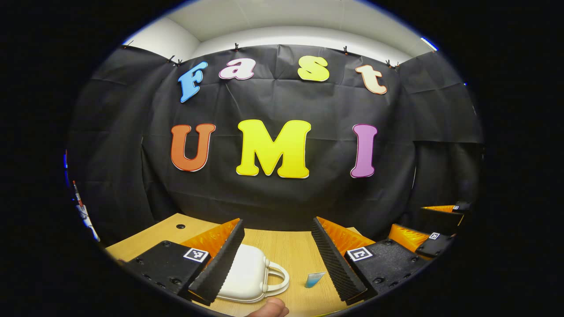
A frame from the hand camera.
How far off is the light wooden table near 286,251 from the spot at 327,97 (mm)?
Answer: 842mm.
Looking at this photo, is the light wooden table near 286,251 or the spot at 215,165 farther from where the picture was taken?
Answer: The spot at 215,165.
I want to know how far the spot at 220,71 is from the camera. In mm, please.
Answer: 607mm.
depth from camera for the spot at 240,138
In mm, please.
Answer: 628mm.
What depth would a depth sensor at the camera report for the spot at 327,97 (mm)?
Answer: 624mm.
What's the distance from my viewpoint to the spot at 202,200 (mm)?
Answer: 624mm.
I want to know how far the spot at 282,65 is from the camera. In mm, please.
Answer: 611mm.
